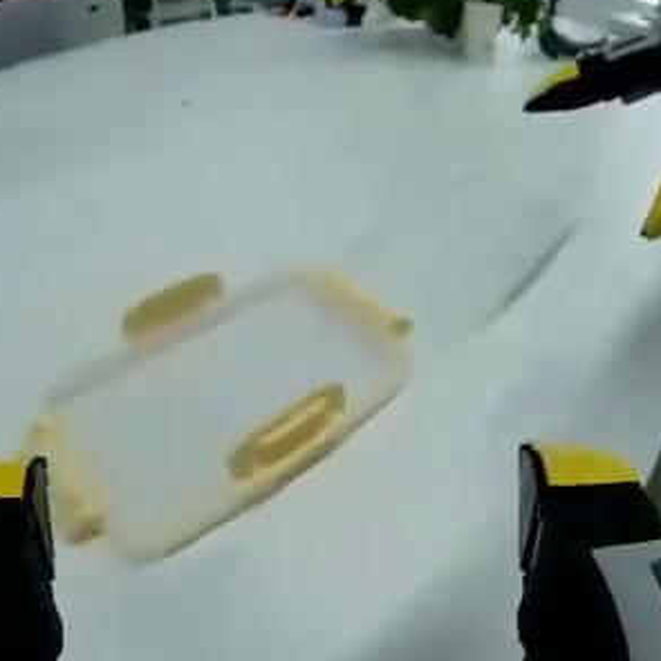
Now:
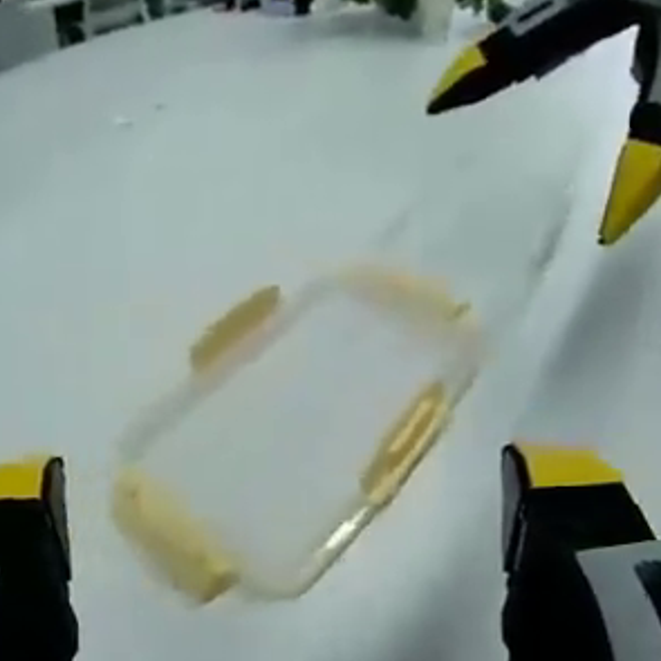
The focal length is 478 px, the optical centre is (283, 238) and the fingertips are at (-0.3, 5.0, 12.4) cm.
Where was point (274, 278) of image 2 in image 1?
[226, 268]
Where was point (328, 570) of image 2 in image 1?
[193, 541]
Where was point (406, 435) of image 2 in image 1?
[284, 433]
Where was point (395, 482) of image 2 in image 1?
[276, 476]
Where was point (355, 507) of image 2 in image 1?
[236, 491]
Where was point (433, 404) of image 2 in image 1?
[325, 410]
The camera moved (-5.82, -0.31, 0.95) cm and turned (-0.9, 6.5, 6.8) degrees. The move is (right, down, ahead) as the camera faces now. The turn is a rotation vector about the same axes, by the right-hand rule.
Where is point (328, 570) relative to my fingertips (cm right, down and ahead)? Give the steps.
In image 1: (193, 541)
Lens distortion: too large to triangulate
Depth ≈ 15.4 cm
Right of the camera ≈ 1.7 cm
Down from the camera ≈ 13.1 cm
From the fingertips = (right, down, depth) - fingertips = (1.7, 13.1, 15.4) - (-0.3, 5.0, 12.4) = (2.0, 8.1, 3.0) cm
If I closed now, would that point be between the fingertips? no
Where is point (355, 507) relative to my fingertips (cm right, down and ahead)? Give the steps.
In image 1: (236, 491)
Lens distortion: too large to triangulate
Depth ≈ 17.6 cm
Right of the camera ≈ 3.0 cm
Down from the camera ≈ 11.3 cm
From the fingertips = (right, down, depth) - fingertips = (3.0, 11.3, 17.6) - (-0.3, 5.0, 12.4) = (3.3, 6.3, 5.2) cm
If I closed now, would that point be between the fingertips? no
